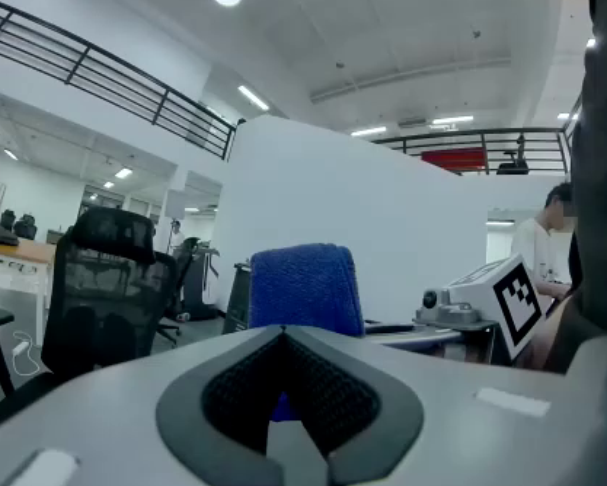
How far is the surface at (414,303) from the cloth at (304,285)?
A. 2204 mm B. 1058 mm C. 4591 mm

A. 2204 mm

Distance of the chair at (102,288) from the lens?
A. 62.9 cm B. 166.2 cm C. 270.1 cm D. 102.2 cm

A. 62.9 cm

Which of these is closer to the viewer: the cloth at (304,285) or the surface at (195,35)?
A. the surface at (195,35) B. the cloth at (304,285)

B. the cloth at (304,285)

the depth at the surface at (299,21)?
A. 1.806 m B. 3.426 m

B. 3.426 m

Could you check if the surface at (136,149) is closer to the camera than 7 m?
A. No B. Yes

B. Yes

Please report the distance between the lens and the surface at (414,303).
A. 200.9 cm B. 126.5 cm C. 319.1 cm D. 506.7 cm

A. 200.9 cm

